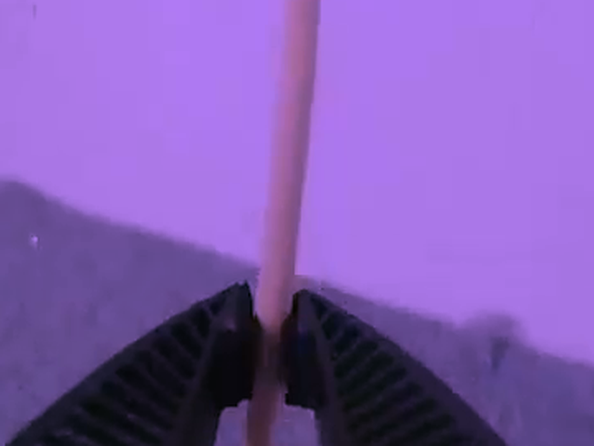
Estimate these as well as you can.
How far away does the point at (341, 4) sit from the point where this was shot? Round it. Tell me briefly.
Somewhere near 16in.

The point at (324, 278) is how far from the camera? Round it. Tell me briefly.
21in or so.

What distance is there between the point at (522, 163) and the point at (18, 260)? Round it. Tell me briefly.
Around 15in, point to point.

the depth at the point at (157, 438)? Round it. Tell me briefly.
4in.

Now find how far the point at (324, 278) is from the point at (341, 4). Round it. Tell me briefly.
Close to 8in.

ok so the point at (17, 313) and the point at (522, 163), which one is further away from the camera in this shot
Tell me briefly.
Farther: the point at (17, 313)

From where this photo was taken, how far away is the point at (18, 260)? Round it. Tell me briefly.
Roughly 22in.

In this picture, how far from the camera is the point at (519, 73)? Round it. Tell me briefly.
Close to 15in.

